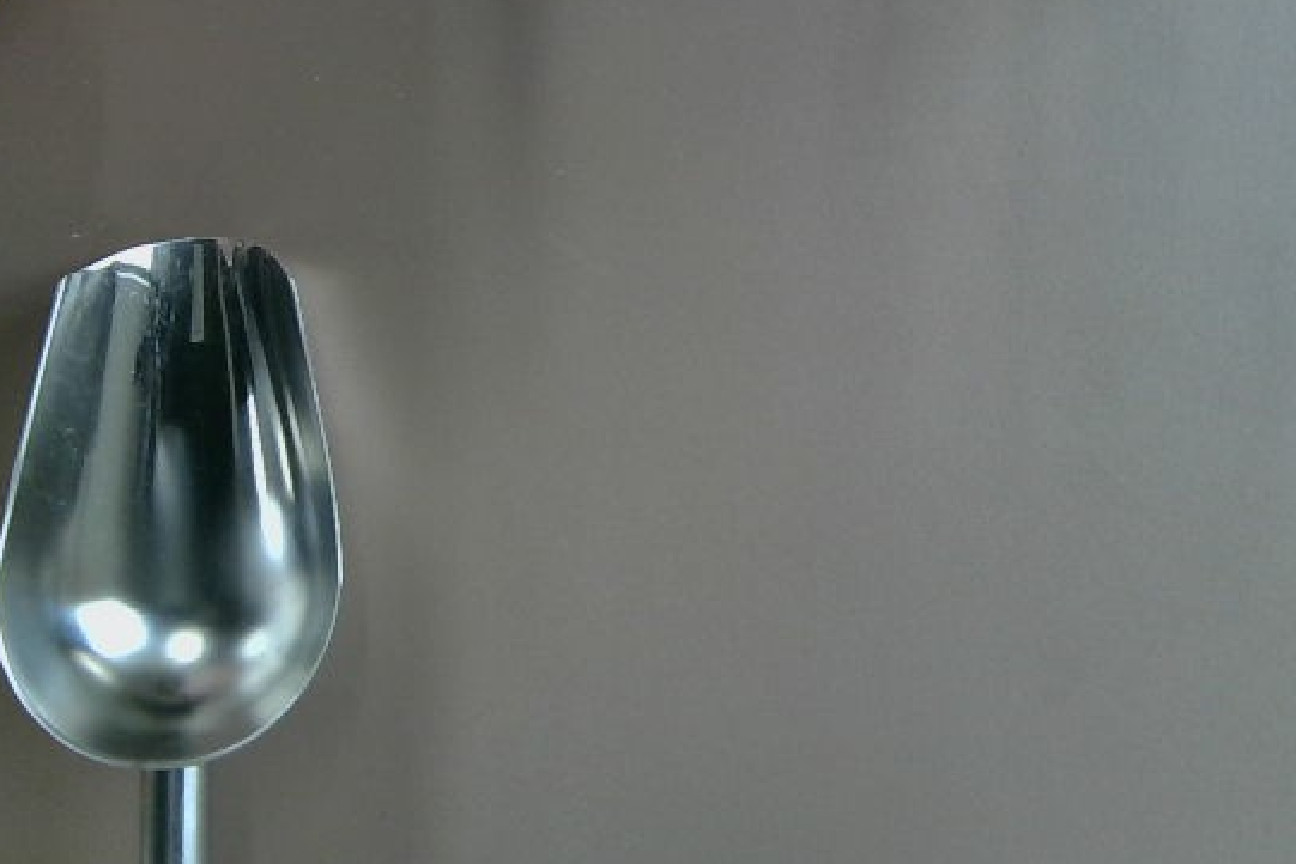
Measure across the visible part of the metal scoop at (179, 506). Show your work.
Actual span ~ 14.9 cm
Opposite edges: (136, 767), (223, 243)
Span in the image = sqrt((223 - 136)**2 + (767 - 243)**2) = 531 px
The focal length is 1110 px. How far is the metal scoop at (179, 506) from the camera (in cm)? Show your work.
Depth = focal length * actual span / span in the image = 1110 * 14.9 / 531 = 31.1 cm
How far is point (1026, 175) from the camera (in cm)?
34.2
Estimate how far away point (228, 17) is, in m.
0.340
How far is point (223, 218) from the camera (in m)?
0.342
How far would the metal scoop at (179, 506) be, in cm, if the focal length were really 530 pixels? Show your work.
Depth = focal length * actual span / span in the image = 530 * 14.9 / 531 = 14.9 cm
